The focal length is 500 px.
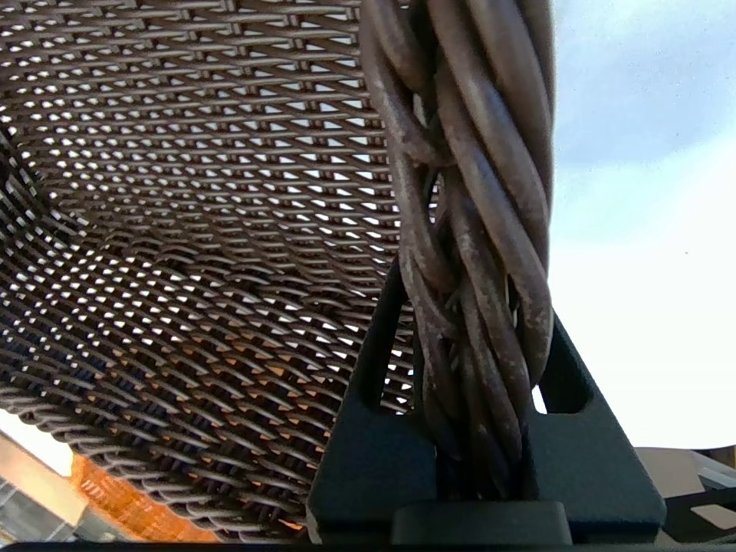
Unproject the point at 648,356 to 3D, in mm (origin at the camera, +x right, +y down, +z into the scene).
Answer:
(169, 49, 285)

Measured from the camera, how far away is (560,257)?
27.8 centimetres

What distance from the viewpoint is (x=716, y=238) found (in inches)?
9.34

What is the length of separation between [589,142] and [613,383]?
15.6 cm

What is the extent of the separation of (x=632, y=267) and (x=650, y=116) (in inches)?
3.23

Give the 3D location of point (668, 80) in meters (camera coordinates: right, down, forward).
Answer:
(0.137, -0.089, 0.214)

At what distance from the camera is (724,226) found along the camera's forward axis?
0.764 feet

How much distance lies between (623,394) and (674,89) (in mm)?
186

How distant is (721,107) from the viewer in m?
0.210

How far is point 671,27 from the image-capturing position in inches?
8.06

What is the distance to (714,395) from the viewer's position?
278 mm

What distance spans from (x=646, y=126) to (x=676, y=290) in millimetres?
93

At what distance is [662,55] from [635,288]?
0.122m

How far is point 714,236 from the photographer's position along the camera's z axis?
9.34 inches

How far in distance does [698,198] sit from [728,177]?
0.016 metres

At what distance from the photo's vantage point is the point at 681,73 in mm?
211

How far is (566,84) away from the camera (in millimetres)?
234

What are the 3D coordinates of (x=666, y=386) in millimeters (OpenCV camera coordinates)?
(184, 68, 289)
